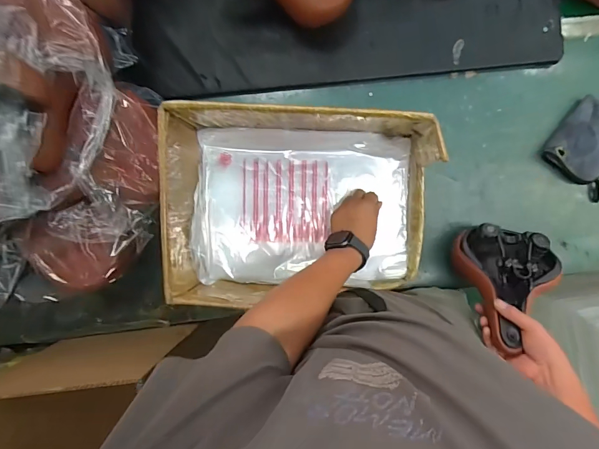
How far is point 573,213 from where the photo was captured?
0.71m

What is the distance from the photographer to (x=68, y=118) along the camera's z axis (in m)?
0.57

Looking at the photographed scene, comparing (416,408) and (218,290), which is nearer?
(416,408)

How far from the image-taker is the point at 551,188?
2.324 feet

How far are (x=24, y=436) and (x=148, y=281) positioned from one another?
1.075 feet

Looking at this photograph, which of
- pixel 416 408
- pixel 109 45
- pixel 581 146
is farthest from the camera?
pixel 581 146

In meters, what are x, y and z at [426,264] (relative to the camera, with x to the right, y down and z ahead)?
(0.272, 0.085, 0.738)

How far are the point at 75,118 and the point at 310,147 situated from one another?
0.38 metres

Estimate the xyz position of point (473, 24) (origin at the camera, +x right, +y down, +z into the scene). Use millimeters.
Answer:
(351, -403, 689)

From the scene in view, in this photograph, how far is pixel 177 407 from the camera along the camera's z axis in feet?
0.90

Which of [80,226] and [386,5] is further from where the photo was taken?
[386,5]

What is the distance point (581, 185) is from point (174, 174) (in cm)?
79.8

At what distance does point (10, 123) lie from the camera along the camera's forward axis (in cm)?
44.1

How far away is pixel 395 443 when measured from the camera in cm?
19.7

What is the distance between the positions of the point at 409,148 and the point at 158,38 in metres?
0.52

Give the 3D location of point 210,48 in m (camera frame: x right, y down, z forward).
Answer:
(-0.174, -0.349, 0.724)

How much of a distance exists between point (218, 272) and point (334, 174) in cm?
29.8

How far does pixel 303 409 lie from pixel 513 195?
681 mm

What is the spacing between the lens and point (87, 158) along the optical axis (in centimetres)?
53.4

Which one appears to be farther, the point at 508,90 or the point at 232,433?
the point at 508,90

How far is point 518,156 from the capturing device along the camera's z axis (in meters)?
0.71

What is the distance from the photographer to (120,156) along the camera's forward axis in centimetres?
57.8

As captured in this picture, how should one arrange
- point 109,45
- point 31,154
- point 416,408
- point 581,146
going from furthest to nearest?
point 581,146, point 109,45, point 31,154, point 416,408
